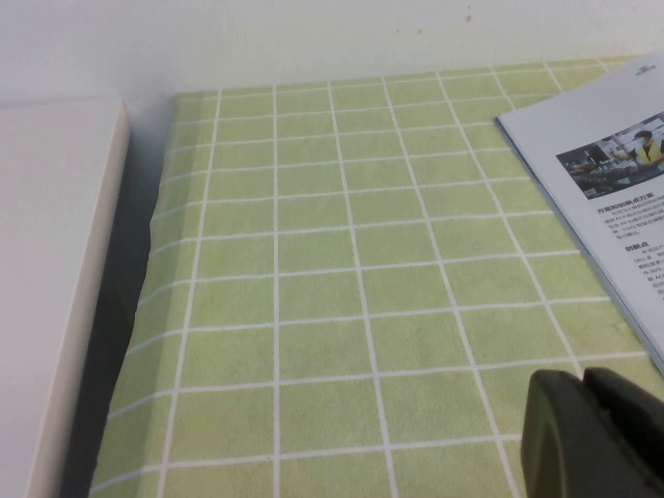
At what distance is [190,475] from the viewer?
0.27 m

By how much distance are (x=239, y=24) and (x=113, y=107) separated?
0.13 m

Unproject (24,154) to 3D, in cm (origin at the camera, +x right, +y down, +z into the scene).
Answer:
(-24.3, -8.3, 50.5)

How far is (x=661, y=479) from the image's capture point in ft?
0.25

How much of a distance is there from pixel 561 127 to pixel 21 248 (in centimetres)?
40.1

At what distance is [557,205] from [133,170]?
16.06 inches

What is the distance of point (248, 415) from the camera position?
0.973ft

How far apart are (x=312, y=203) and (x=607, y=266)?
188 mm

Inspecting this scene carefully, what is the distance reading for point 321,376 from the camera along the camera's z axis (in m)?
0.31

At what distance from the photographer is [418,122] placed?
51.2cm

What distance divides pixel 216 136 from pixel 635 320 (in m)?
0.34

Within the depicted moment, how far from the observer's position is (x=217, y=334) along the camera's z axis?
33.8cm

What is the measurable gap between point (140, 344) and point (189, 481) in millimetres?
92

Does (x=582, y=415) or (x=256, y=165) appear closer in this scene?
(x=582, y=415)

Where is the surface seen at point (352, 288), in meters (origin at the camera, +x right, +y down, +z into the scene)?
(0.014, 0.018, 0.360)

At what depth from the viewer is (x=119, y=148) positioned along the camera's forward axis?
53.3cm

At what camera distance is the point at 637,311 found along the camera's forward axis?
13.16 inches

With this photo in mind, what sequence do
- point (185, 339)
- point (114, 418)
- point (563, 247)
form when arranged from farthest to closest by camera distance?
point (563, 247), point (185, 339), point (114, 418)

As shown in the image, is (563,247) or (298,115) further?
(298,115)

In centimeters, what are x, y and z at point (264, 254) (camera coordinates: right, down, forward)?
(-4.0, -0.2, 38.9)

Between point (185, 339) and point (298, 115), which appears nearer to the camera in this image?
point (185, 339)

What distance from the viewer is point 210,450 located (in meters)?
0.28

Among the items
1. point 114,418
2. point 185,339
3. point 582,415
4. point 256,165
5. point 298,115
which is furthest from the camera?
point 298,115
